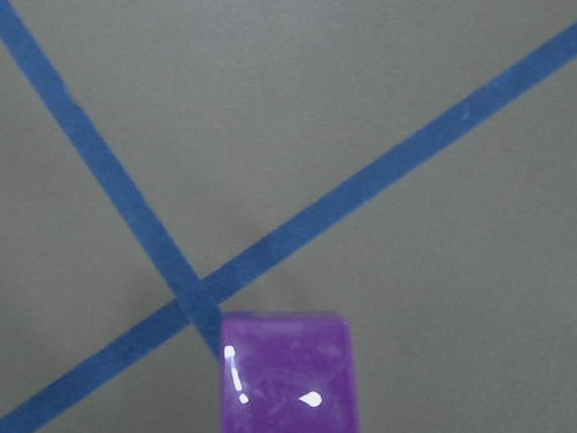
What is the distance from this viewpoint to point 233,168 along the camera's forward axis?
20.8 centimetres

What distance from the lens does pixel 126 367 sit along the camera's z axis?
7.88 inches

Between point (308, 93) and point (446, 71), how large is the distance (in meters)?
0.05

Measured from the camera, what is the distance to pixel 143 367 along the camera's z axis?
20.0 cm

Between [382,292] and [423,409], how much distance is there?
39mm

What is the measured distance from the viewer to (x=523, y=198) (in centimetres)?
20.7

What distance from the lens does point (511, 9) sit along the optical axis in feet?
0.70

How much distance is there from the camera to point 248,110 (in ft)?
0.69

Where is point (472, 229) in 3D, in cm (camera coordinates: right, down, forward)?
(6.0, 0.4, 20.6)

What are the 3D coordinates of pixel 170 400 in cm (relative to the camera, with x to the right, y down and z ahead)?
(-3.8, 6.0, 19.9)

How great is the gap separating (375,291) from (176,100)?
9.3cm

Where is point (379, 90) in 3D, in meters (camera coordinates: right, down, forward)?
(0.031, -0.043, 0.211)

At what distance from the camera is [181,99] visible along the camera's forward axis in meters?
0.21

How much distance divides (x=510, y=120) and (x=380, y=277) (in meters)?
0.07

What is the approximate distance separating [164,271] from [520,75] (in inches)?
5.39

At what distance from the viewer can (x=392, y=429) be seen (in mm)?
199

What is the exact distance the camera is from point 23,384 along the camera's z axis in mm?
199
